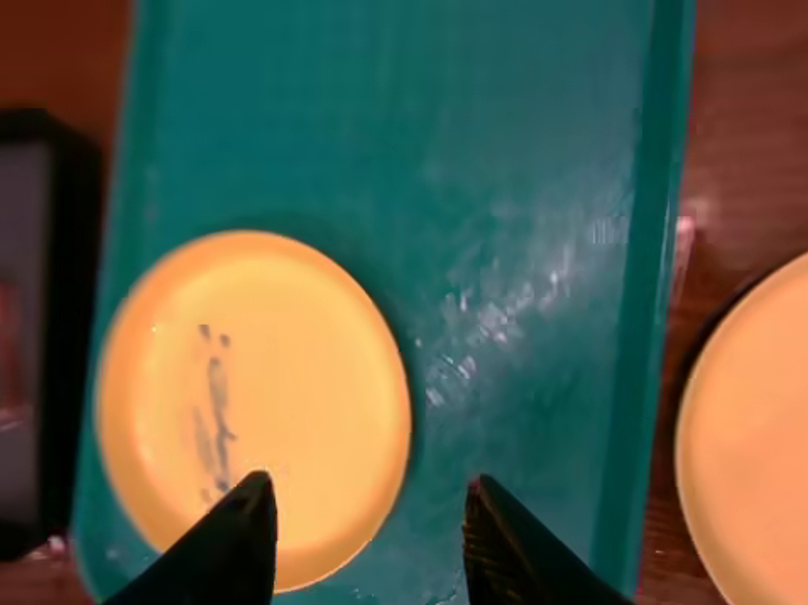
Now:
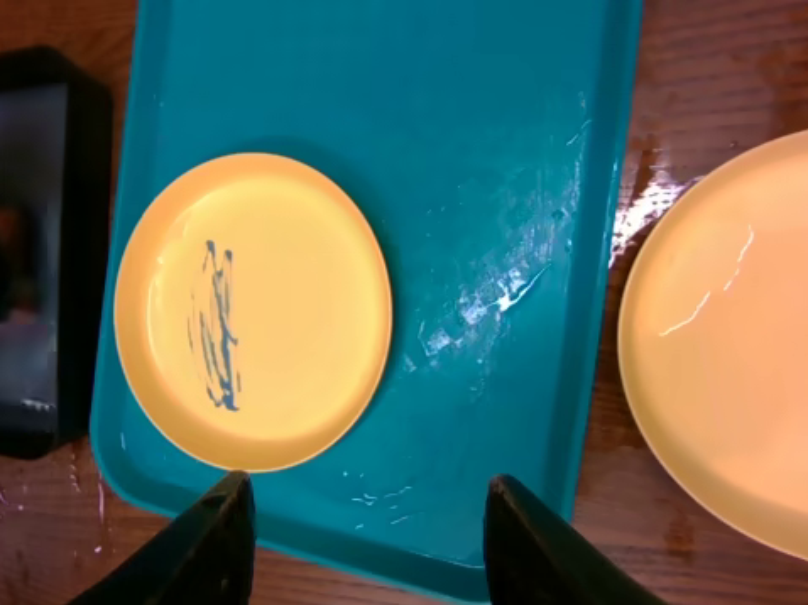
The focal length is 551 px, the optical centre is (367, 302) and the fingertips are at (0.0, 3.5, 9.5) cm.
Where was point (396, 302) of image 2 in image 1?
[413, 397]
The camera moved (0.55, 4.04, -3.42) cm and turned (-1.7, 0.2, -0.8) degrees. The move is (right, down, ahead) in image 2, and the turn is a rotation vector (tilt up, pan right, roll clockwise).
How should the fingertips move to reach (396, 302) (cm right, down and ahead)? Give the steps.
Same point in image 1: (413, 397)
Lens distortion: small
With the camera's turn undone = (413, 397) rotated by (1.7, -0.2, 0.8) degrees = (410, 381)
Disparity in y = 381 - 302 = 79 px
Pixels from centre = 381 - 302 = 79 px
Depth = (focal length * move down - pixels from centre * move ahead) / disparity = (551 * 4.04 - 79 * (-3.42)) / 79 = (2226.04 - (-270.18)) / 79 = 2496.22 / 79 = 31.6 cm
Right of the camera = (x - centre x) * depth / focal length = (396 - 367) * 31.6 / 551 = 1.7 cm
Down from the camera = (y - centre y) * depth / focal length = (302 - 302) * 31.6 / 551 = 0.0 cm
From the fingertips = (right, down, depth) - fingertips = (1.7, 0.0, 31.6) - (0.0, 3.5, 9.5) = (1.7, -3.5, 22.1) cm
Between the fingers? no
